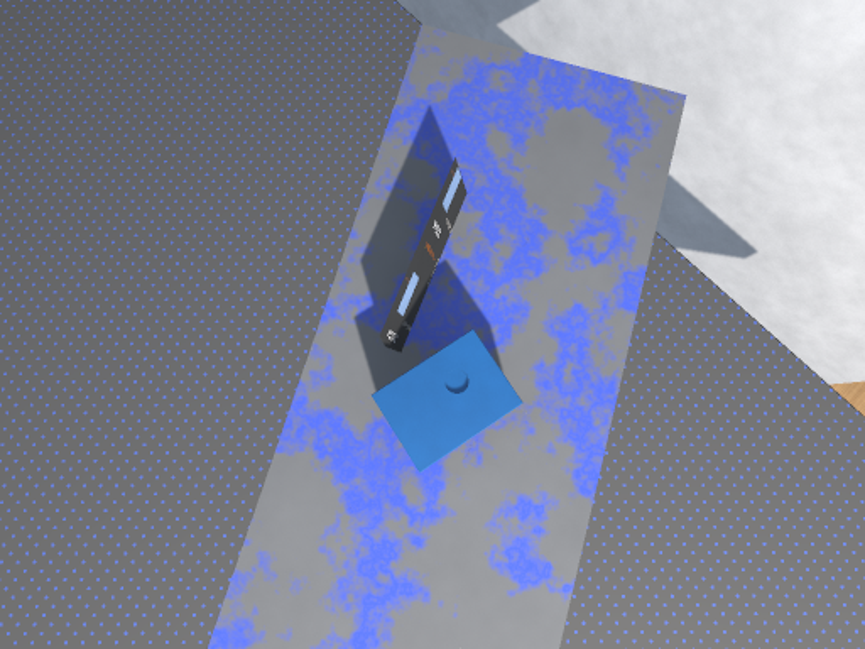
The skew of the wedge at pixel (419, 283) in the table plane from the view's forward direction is 19°.
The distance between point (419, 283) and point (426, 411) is 10 cm.
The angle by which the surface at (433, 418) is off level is 0°.
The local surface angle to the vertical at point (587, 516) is 89°.
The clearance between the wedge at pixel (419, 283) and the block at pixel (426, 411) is 2 cm.
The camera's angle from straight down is 11°.
